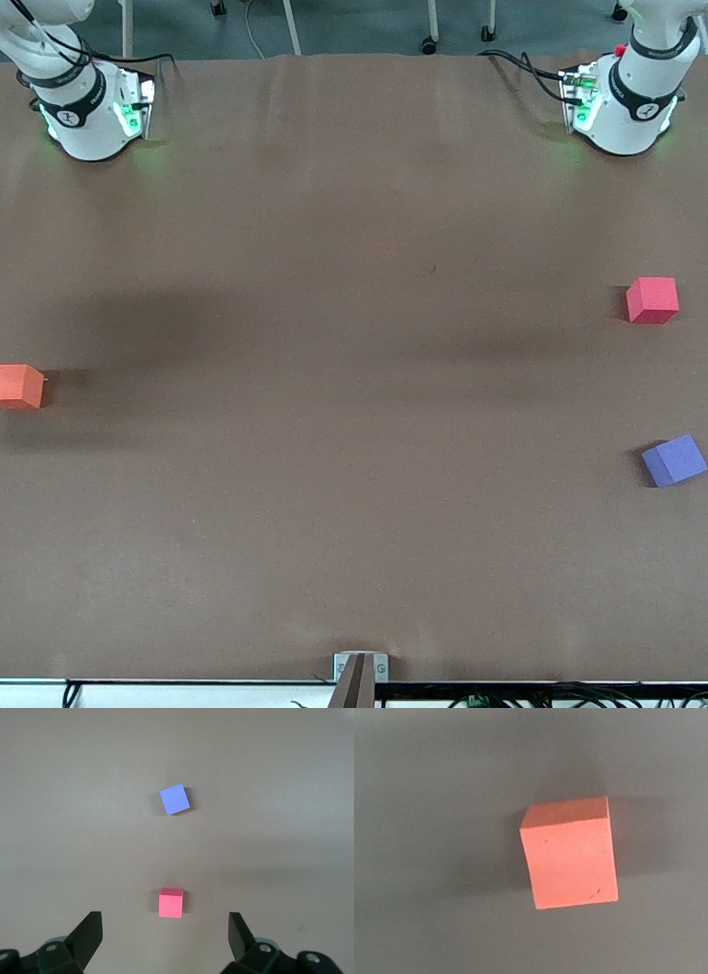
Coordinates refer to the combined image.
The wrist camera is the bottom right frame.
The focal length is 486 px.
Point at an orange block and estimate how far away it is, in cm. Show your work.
Pixel: (568, 854)
Edge pixels: (525, 858), (612, 848)
Apparent size = √((612 - 525)² + (858 - 848)²) = 88 px
Real size ≈ 6.0 cm
Depth = focal length × real size / apparent size = 486 × 6.0 / 88 = 33.1 cm
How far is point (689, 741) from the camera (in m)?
0.360
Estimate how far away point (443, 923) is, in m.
0.420
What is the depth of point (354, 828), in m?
0.389
